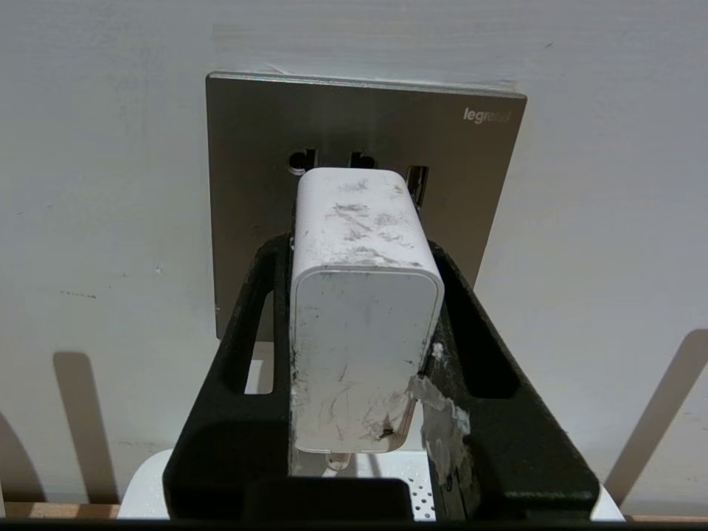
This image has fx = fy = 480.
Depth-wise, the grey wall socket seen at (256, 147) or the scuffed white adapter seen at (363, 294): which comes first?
the scuffed white adapter
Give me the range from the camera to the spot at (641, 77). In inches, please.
approximately 5.5 in
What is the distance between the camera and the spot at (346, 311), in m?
approximately 0.098 m
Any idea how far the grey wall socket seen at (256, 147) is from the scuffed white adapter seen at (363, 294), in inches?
approximately 2.3 in
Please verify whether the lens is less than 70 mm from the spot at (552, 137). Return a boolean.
false
